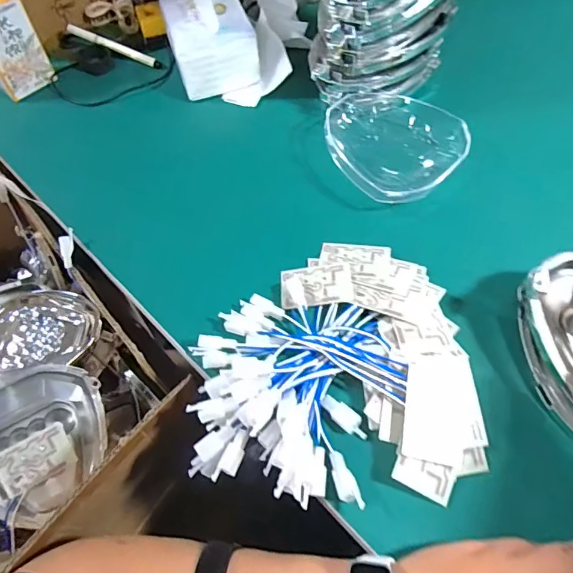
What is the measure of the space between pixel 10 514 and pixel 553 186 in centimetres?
71.4

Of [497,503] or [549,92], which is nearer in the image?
[497,503]

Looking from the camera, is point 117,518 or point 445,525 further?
point 117,518

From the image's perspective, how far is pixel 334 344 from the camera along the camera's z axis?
0.35m

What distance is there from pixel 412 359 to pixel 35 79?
56.1cm

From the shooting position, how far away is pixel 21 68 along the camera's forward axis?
0.53 metres

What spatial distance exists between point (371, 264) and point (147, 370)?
214 mm

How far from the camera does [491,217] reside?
64.5 centimetres

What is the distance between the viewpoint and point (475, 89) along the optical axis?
610 millimetres

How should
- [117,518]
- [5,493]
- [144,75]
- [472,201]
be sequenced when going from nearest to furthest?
[5,493], [117,518], [144,75], [472,201]

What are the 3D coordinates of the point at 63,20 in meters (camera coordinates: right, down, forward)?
(-0.314, -0.375, 0.603)

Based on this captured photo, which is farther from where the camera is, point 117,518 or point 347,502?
point 117,518

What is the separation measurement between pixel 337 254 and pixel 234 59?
0.28 metres

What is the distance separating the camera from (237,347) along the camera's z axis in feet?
1.19

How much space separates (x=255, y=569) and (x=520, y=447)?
0.642ft

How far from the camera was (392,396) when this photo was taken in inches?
12.98

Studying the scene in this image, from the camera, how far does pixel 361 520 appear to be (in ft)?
1.01

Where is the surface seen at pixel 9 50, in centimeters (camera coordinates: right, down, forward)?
(-33.0, -28.2, 50.8)

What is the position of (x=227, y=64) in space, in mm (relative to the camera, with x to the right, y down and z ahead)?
(-70, -262, 519)

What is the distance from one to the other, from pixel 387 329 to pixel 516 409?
105mm

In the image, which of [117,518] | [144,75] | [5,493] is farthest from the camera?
[144,75]

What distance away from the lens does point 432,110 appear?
490mm

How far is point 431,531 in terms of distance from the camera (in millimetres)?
308
